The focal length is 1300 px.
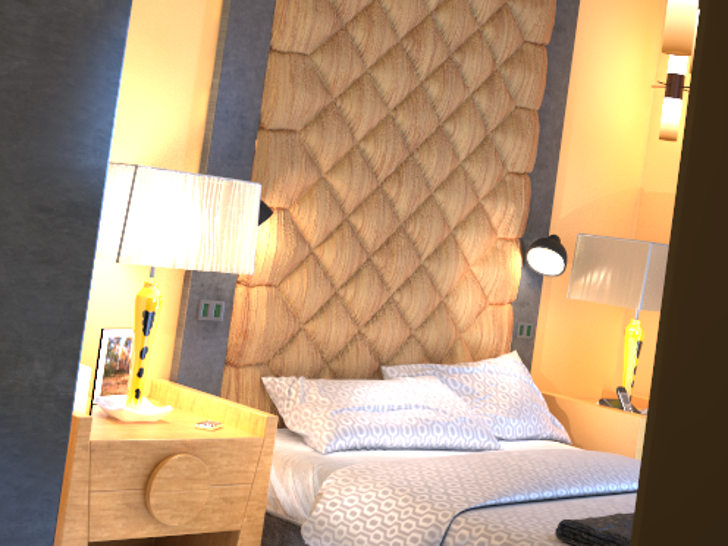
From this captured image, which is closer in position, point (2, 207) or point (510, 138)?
point (2, 207)

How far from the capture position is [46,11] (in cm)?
296

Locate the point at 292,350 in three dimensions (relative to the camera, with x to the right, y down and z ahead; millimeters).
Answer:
(-268, 291, 5019)

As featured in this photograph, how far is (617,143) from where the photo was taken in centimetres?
629

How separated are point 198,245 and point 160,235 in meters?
0.14

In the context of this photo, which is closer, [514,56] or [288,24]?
[288,24]

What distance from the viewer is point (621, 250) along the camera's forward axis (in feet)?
18.5

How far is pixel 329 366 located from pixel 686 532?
468 cm

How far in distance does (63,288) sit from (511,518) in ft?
5.10

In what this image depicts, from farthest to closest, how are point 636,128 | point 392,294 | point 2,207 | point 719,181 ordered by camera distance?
point 636,128 > point 392,294 > point 2,207 > point 719,181

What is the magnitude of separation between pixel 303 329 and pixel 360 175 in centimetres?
64

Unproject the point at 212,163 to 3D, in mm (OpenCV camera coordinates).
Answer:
(-545, -396, 4722)

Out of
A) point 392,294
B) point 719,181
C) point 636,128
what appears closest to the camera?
point 719,181

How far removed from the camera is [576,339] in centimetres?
625

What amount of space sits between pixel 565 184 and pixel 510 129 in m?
0.56

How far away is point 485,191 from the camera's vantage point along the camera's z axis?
5.61 m

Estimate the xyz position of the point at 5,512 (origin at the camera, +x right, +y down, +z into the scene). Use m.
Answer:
(-0.81, 0.54, 3.06)

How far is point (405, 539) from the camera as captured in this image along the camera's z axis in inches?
155

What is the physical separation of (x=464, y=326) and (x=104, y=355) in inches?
69.1

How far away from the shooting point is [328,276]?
5.12 m

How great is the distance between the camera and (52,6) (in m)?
2.97

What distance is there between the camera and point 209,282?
4.78 m

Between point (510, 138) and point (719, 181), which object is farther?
point (510, 138)
